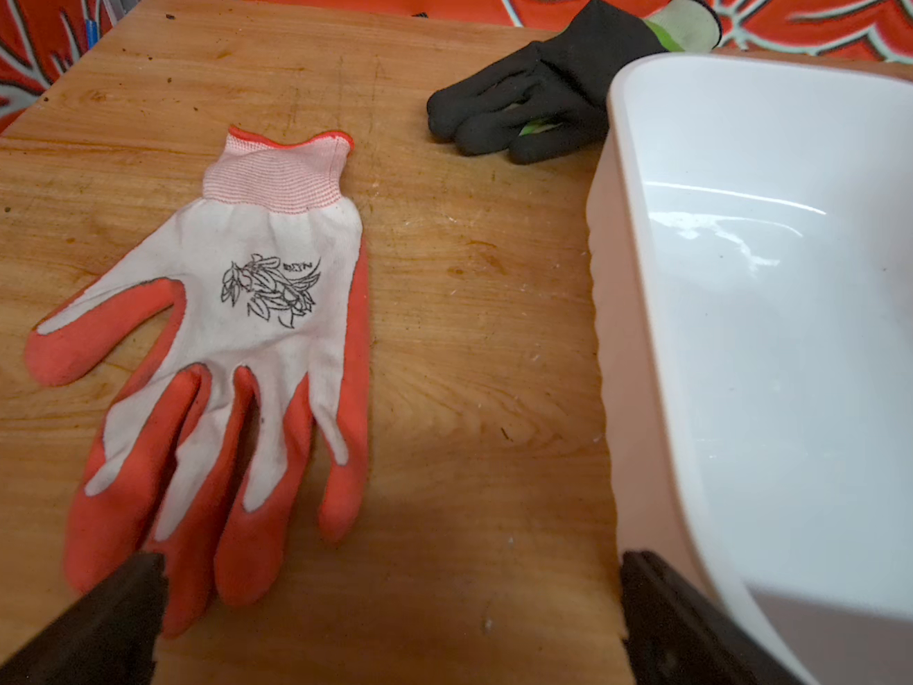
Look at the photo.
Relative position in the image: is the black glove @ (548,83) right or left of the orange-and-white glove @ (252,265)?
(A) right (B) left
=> (A) right
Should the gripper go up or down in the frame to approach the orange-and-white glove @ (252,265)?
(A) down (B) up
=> (B) up
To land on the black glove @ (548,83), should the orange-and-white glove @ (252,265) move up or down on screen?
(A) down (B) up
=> (B) up
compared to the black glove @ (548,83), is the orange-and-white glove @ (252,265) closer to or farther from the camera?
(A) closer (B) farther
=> (A) closer
